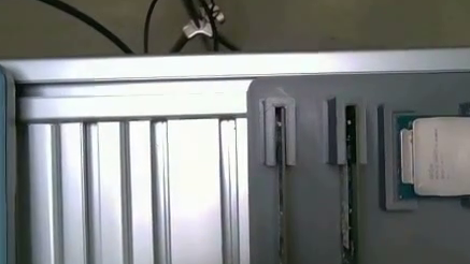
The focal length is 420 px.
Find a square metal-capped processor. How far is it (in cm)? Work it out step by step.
Location: (446, 150)
Edge pixels: (444, 116), (445, 196)
Size in the image = √((445 - 444)² + (196 - 116)²) = 80 px
Physical size ≈ 4.2 cm
Depth = focal length × physical size / size in the image = 420 × 4.2 / 80 = 22.1 cm
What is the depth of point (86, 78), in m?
0.246
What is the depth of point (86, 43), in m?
1.114
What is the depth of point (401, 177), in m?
0.224
